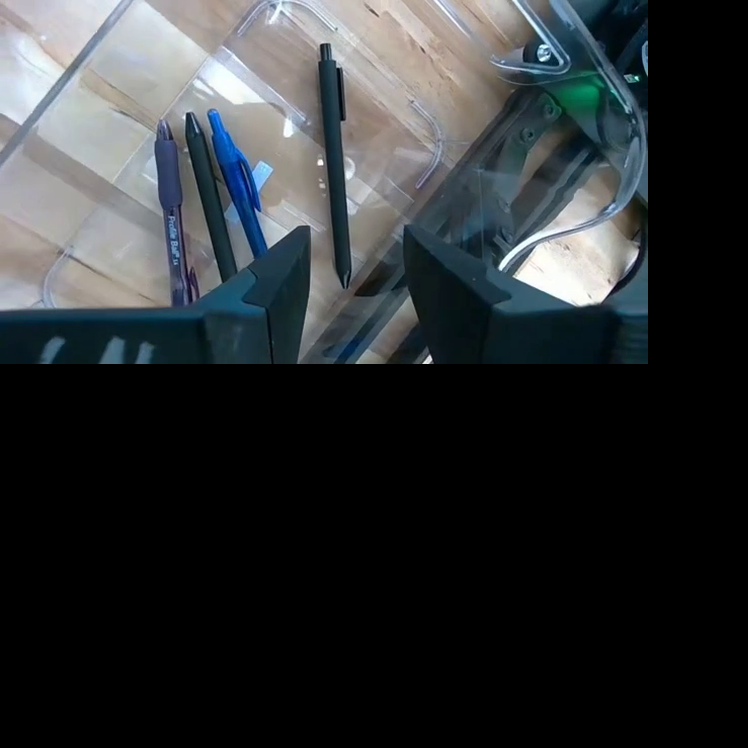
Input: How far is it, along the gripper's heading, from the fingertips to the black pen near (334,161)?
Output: 92 mm.
